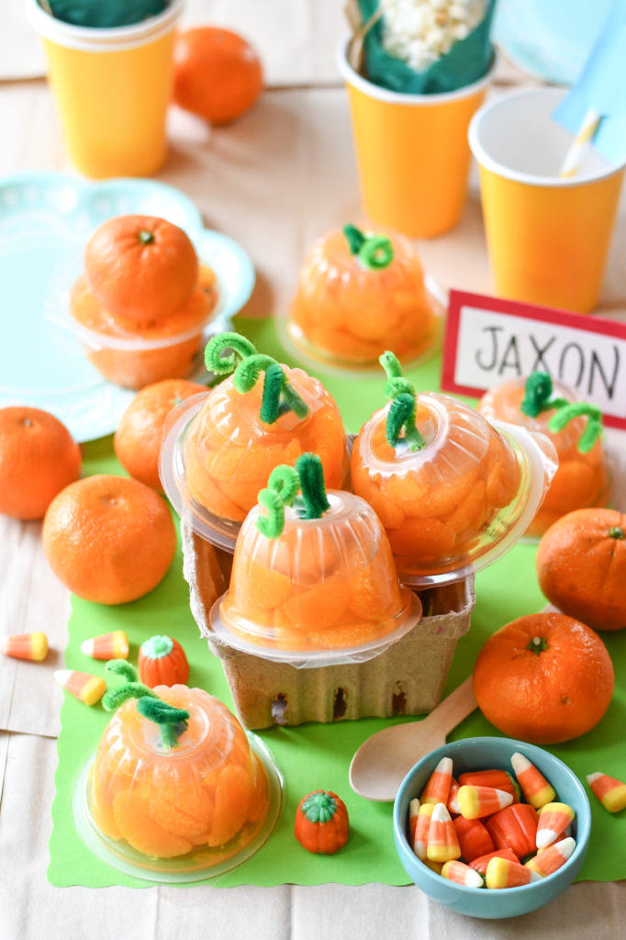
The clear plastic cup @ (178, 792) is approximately 9 cm in width.
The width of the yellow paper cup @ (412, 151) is 7 cm.
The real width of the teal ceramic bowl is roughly 8 cm.
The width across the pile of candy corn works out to 7 cm.
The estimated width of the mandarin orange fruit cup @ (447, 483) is 8 cm.
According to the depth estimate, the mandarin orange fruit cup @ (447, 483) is 73 cm from the camera.
